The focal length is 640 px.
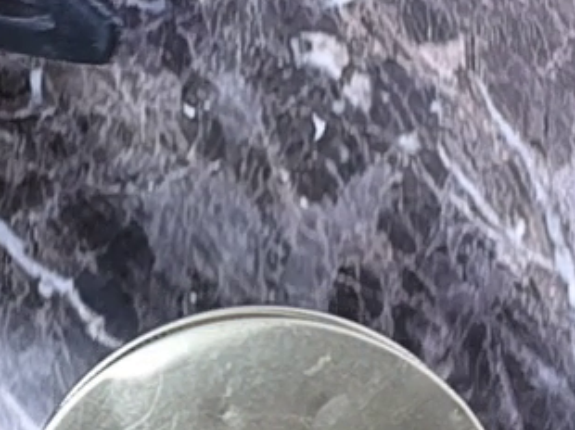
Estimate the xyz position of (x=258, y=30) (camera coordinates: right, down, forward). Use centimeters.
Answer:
(-0.8, -5.3, 17.6)

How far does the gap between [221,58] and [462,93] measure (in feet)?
0.228

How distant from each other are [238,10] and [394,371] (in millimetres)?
122

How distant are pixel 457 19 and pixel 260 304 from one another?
0.103m

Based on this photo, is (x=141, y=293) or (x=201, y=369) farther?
(x=141, y=293)

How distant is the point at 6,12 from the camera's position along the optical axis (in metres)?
0.140

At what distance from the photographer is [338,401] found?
0.092 metres

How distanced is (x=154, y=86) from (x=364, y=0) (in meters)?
0.066

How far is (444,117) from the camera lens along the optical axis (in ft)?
0.575

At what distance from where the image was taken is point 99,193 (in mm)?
165

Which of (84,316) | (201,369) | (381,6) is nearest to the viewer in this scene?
(201,369)

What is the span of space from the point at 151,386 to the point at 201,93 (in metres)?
0.100

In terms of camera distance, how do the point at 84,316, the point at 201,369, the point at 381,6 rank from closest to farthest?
the point at 201,369, the point at 84,316, the point at 381,6

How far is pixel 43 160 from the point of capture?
6.51 inches

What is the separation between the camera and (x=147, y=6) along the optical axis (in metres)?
0.176

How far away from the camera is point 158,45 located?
17.4cm

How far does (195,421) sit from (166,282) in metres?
0.075

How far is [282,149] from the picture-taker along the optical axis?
0.170 m

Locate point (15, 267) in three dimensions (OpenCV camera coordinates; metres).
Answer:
(-0.073, 0.014, 0.159)

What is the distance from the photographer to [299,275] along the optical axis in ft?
0.539

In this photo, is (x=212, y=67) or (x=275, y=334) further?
(x=212, y=67)

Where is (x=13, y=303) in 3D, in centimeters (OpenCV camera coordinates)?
(-7.3, 2.3, 15.8)
